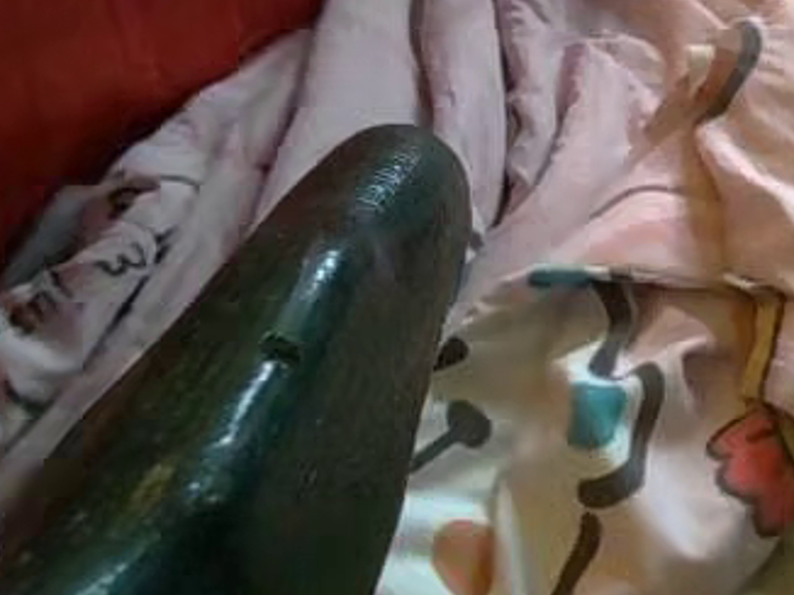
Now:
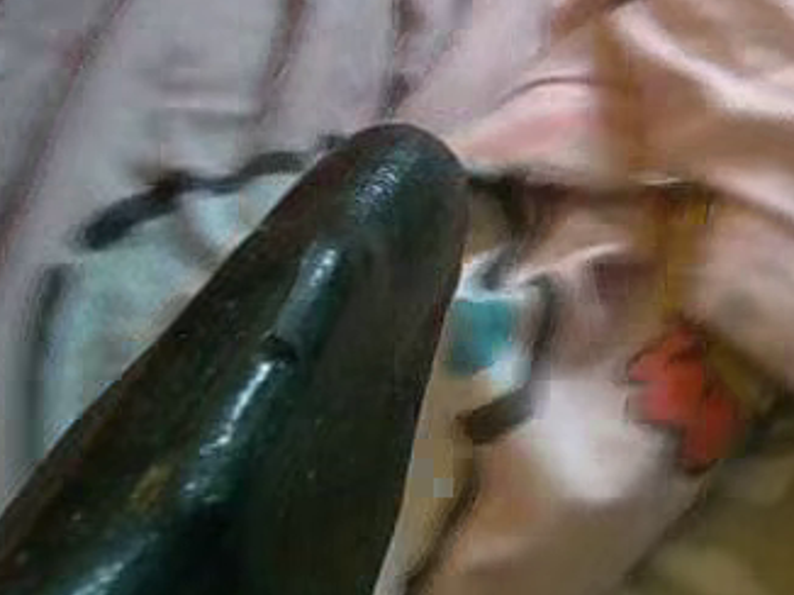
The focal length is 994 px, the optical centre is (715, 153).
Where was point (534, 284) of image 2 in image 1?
[640, 371]
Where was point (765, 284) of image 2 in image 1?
out of view
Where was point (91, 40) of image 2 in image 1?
[269, 151]
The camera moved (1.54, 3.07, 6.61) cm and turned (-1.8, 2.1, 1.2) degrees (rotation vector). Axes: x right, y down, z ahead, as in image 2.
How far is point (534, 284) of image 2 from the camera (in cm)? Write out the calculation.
Same point in image 1: (640, 371)
Lens distortion: small
Corrected for the turn = (640, 371) rotated by (1.8, -2.1, -1.2) degrees = (608, 341)
Disparity in x = 608 - 534 = 74 px
Pixels from centre = 608 - 715 = -107 px
Depth = (focal length · move right - pixels from centre · move ahead) / disparity = (994 · 1.54 - (-107) · 6.61) / 74 = (1530.76 - (-707.27)) / 74 = 2238.03 / 74 = 30.2 cm
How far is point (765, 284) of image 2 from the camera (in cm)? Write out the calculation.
Same point in image 1: out of view, so can't triangulate
Depth ≈ 30.8 cm
